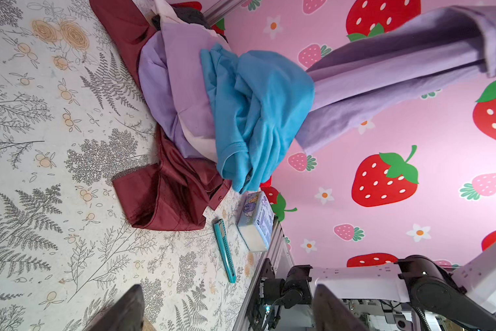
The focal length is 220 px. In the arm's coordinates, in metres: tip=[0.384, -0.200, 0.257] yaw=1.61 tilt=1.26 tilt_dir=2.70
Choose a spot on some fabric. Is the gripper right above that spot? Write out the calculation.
Fabric: pixel (261, 91)
Spot straight below the gripper: (21, 305)
Gap right in the image ≈ 0.120 m
Gap up in the image ≈ 0.245 m
Image right, in the arm's axes = (cos(yaw), sin(yaw)) = (cos(1.61), sin(1.61)) = (-0.039, 0.999)
Image up, in the arm's axes = (-sin(yaw), cos(yaw)) = (-0.999, -0.039)
Move = gap right * image right + gap up * image up = 0.120 * (-0.039, 0.999) + 0.245 * (-0.999, -0.039) = (-0.249, 0.110) m
Target = tip + move = (0.384, -0.200) + (-0.249, 0.110) = (0.135, -0.090) m
Distance to move = sqrt((-0.249)^2 + 0.110^2) = 0.272 m
Lined up (within 0.02 m)? 0.272 >= 0.02, so no
